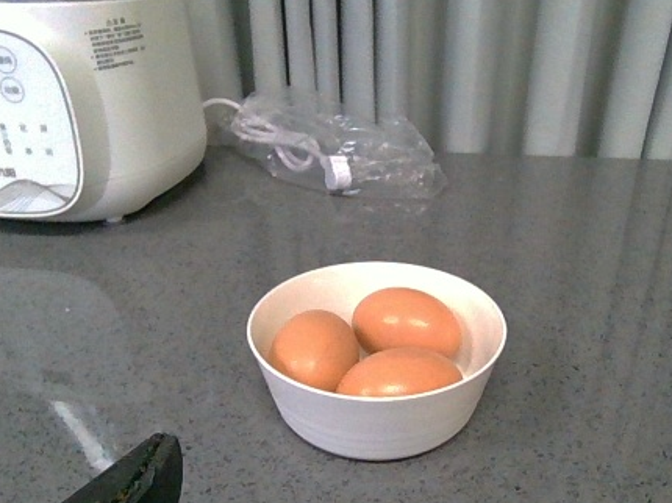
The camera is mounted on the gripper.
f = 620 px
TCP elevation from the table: 5 in
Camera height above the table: 8 in
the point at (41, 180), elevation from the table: 2 in
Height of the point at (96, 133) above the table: 3 in
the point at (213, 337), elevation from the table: 0 in
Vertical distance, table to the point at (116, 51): 5 in
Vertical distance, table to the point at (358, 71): 3 in
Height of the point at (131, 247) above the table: 0 in
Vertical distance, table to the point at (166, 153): 2 in
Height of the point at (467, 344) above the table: 1 in
